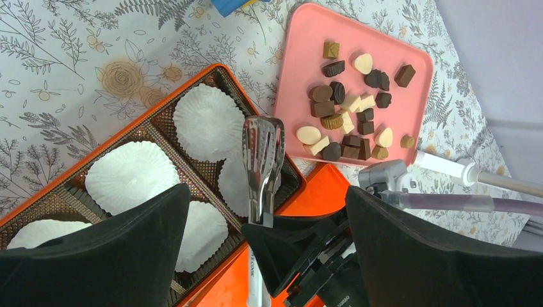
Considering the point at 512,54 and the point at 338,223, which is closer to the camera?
the point at 338,223

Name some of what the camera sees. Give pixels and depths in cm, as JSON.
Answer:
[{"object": "rounded-square pink tray", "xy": [301, 57], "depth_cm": 40.1}, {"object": "chocolate", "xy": [349, 109], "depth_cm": 42.5}]

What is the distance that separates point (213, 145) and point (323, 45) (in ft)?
0.736

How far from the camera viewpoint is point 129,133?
0.923ft

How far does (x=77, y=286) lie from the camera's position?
0.204 feet

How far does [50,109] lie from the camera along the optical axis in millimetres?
289

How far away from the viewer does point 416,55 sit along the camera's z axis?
49.9cm

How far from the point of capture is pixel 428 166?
0.538 m

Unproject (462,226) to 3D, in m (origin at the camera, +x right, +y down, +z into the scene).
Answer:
(0.464, 0.172, 0.667)

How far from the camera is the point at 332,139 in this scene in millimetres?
448

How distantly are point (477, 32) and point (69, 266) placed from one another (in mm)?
657

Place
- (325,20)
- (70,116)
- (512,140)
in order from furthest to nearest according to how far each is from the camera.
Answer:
(512,140), (325,20), (70,116)

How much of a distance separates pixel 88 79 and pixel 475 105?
725mm

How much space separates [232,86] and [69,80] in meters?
0.174

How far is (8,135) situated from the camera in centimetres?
27.9

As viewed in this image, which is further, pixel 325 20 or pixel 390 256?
pixel 325 20

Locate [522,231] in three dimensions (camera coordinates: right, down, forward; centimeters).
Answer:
(78.1, 23.4, 85.3)

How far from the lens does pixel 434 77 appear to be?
53.6 cm
